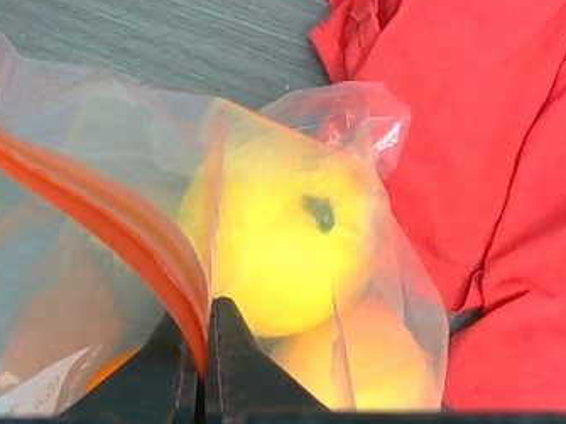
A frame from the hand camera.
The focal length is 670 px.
Question: Which has the larger depth value, the spot at (x=448, y=16) or the spot at (x=239, y=394)?
Answer: That would be the spot at (x=448, y=16).

Question: Compare the depth of the spot at (x=240, y=392) and the spot at (x=526, y=19). Which is farther?
Answer: The farther one is the spot at (x=526, y=19).

Question: From the camera, how far is the spot at (x=406, y=203)?
Answer: Depth: 0.339 m.

Question: What distance is the spot at (x=259, y=4) from the camera at?
Answer: The depth is 0.349 m.

Question: Distance of the spot at (x=348, y=27) from camera < 0.7 m? Yes or no?
Answer: Yes.

